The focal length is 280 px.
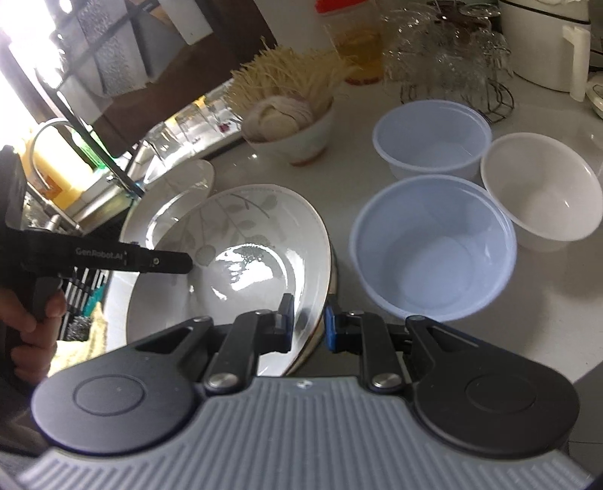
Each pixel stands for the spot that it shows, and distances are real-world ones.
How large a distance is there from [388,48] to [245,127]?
0.664ft

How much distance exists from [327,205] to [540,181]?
228 mm

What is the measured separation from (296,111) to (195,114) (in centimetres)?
27.1

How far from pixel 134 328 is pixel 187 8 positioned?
1.261 feet

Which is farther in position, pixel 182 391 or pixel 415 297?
pixel 415 297

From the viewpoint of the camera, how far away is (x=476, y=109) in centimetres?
27.4

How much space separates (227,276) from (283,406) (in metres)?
0.162

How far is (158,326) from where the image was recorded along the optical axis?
0.178 metres

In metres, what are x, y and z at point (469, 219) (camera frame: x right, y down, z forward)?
(0.132, -0.009, 0.194)

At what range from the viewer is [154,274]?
0.197 metres

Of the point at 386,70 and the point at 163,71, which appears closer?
the point at 386,70

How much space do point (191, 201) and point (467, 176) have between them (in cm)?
36.6

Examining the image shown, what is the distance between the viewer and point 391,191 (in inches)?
8.27

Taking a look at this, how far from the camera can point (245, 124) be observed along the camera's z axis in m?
0.284

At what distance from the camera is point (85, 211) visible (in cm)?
64.0

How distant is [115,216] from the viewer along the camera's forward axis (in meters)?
0.517

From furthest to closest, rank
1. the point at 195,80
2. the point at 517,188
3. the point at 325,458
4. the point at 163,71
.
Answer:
the point at 195,80 → the point at 163,71 → the point at 517,188 → the point at 325,458

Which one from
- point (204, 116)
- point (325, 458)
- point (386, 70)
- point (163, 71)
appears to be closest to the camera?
point (325, 458)

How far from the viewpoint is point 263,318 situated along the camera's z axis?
9.1 cm

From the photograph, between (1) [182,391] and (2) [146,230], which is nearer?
(1) [182,391]

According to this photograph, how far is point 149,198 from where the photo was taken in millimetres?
408

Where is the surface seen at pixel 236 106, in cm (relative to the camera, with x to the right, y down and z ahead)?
(-8.7, -16.0, 32.4)

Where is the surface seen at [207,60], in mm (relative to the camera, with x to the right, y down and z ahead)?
(-151, -266, 353)
